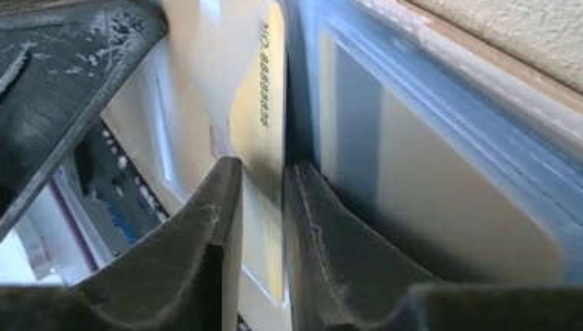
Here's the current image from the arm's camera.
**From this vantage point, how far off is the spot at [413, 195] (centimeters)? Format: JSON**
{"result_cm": 11.7}

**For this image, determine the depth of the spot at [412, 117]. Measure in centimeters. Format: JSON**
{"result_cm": 10.7}

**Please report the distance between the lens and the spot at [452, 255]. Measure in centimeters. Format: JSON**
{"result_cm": 11.6}

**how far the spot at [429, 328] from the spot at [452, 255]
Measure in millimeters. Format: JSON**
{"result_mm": 85}

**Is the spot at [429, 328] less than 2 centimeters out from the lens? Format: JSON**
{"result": false}

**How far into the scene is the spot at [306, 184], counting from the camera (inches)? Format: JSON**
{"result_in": 4.8}

